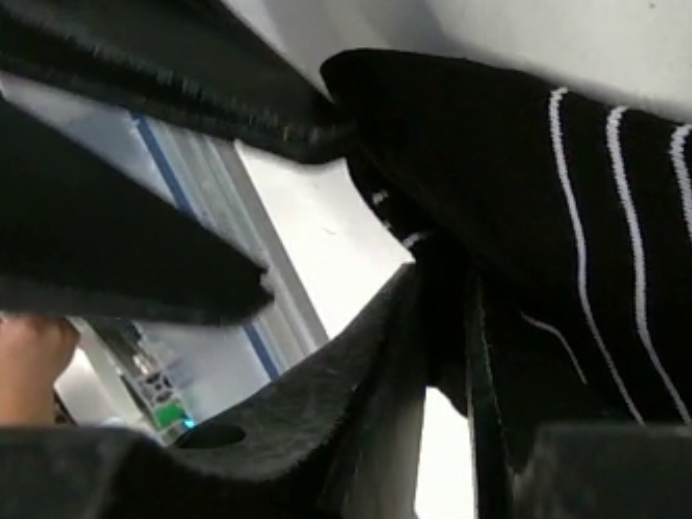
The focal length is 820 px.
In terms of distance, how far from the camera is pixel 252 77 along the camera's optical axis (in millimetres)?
113

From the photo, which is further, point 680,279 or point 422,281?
point 422,281

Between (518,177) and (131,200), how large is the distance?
0.061m

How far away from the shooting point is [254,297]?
0.429 feet

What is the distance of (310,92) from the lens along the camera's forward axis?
118mm

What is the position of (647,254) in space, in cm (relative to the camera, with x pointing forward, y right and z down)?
(9.9, 3.8, 0.0)

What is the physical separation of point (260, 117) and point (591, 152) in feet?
0.143

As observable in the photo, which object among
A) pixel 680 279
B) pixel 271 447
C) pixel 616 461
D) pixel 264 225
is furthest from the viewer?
pixel 264 225

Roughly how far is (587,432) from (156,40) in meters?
0.090

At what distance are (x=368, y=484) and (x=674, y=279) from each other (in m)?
0.044

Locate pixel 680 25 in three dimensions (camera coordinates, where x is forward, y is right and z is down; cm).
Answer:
(8.3, 3.6, -2.5)

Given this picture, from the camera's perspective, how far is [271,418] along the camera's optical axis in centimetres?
8.5

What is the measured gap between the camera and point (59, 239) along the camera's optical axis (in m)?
0.121

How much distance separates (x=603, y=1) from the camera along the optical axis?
91mm

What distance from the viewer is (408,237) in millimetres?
147

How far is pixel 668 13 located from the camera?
0.273 feet

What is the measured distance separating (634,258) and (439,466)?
152mm

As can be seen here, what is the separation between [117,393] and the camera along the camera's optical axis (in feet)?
3.319

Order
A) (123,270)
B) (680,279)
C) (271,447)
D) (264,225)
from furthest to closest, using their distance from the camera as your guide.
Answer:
1. (264,225)
2. (123,270)
3. (680,279)
4. (271,447)

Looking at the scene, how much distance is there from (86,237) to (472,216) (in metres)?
0.057

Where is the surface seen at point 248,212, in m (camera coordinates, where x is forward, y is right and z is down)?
(0.272, -0.031, -0.015)

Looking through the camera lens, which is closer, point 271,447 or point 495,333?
point 271,447

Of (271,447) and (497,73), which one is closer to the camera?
(271,447)
